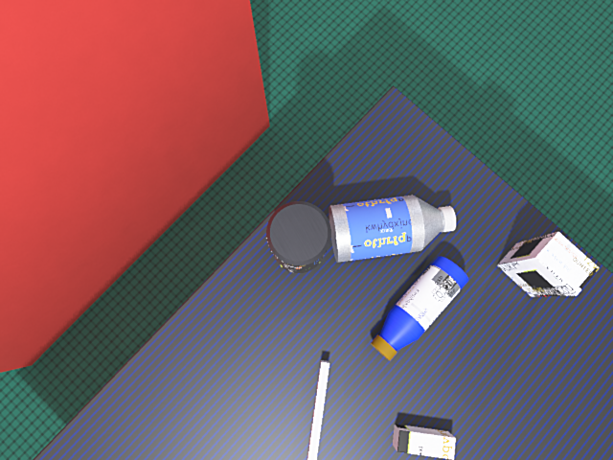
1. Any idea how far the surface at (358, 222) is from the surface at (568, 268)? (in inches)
approx. 8.9 in
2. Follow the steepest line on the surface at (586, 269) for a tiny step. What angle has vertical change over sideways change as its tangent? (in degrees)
approx. 0 deg
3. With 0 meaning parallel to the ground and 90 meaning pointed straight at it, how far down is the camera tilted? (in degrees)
approx. 81 deg
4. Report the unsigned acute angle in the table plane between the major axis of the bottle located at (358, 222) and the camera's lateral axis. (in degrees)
approx. 8 deg
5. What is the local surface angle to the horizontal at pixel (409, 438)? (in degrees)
approx. 0 deg
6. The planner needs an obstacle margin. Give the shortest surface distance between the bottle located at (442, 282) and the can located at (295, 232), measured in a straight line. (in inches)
approx. 4.0 in
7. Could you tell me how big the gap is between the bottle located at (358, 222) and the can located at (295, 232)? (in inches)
approx. 0.4 in
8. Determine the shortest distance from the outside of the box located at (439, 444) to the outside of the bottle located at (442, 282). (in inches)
approx. 3.0 in
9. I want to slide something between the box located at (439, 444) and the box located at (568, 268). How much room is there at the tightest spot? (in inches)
approx. 7.7 in
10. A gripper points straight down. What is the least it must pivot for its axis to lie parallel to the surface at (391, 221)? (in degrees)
approx. 89 deg
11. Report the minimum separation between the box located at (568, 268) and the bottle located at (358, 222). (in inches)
approx. 3.0 in
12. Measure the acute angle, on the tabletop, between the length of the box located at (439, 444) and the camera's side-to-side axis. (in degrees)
approx. 8 deg
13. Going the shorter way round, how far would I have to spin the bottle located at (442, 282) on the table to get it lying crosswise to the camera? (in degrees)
approx. 47 deg
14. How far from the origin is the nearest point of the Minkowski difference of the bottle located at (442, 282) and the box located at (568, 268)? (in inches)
approx. 2.1 in
